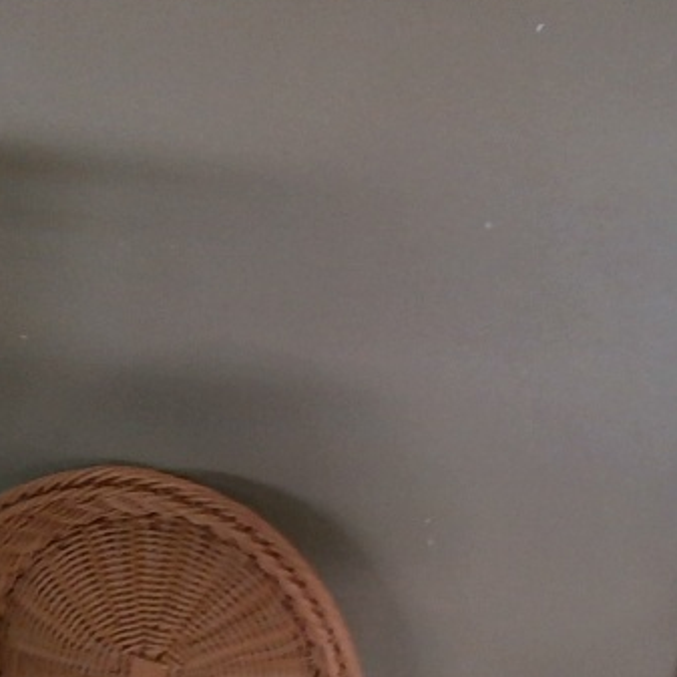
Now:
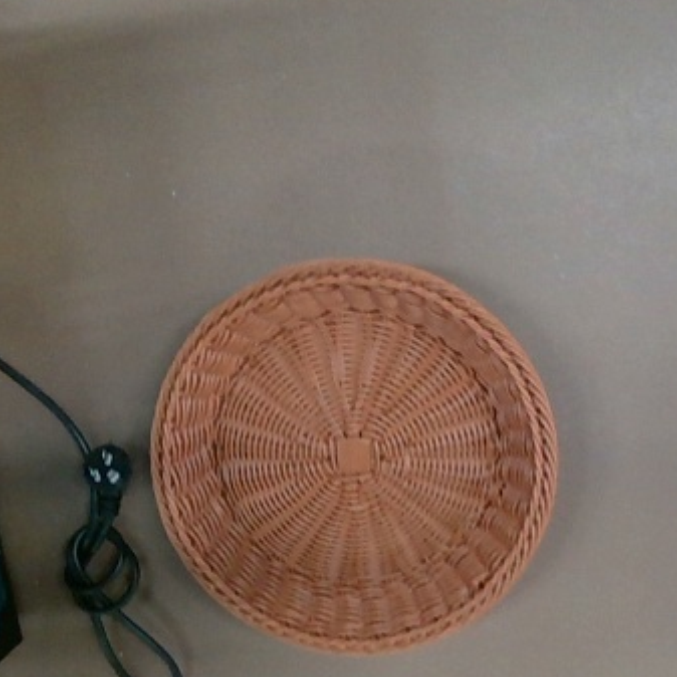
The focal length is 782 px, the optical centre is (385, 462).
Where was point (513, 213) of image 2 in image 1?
[389, 461]
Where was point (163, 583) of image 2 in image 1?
out of view
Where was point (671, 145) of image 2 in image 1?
[583, 437]
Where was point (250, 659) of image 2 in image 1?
out of view
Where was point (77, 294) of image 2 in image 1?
out of view
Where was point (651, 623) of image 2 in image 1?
out of view
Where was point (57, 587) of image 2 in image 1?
out of view
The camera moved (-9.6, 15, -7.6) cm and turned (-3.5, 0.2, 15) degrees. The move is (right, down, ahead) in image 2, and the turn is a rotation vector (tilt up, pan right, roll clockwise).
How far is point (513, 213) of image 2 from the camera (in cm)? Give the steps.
In image 1: (389, 461)
Lens distortion: small
Without the rotation = (389, 461) rotated by (3.5, -0.2, -15) degrees = (380, 413)
Shift in y = 413 − 213 = 200 px
Pixels from centre = 413 − 462 = -49 px
Depth = (focal length × move down − pixels from centre × move ahead) / shift = (782 × 15 − (-49) × (-7.6)) / 200 = (11730 − 372.4) / 200 = 11357.6 / 200 = 56.8 cm
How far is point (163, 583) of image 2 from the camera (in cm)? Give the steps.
In image 1: out of view, so can't triangulate
Estimated depth ≈ 64.8 cm
